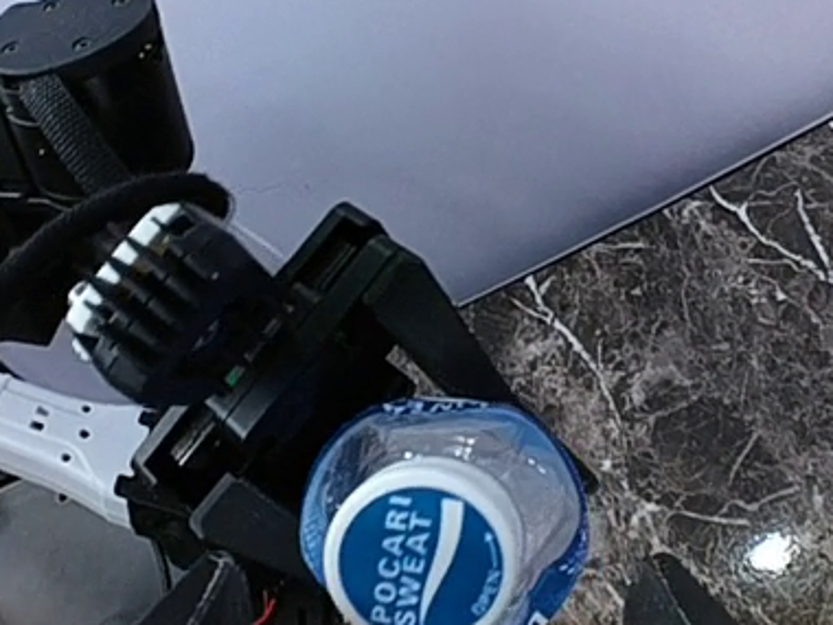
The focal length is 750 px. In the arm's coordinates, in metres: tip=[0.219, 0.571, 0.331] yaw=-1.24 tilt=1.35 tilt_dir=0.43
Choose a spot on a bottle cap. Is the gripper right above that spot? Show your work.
Bottle cap: at (421, 555)
Spot straight below the gripper: (454, 604)
Offset right in the image ≈ -0.003 m
Offset up in the image ≈ 0.007 m
Image right, in the arm's axes = (cos(yaw), sin(yaw)) = (cos(-1.24), sin(-1.24)) = (0.325, -0.946)
Image up, in the arm's axes = (-sin(yaw), cos(yaw)) = (0.946, 0.325)
Move = offset right * image right + offset up * image up = -0.003 * (0.325, -0.946) + 0.007 * (0.946, 0.325) = (0.006, 0.005) m
Target = tip + move = (0.219, 0.571) + (0.006, 0.005) = (0.225, 0.576) m
Distance to move = sqrt(0.006^2 + 0.005^2) = 0.008 m
Lined up (within 0.02 m)? 0.008 < 0.02, so yes
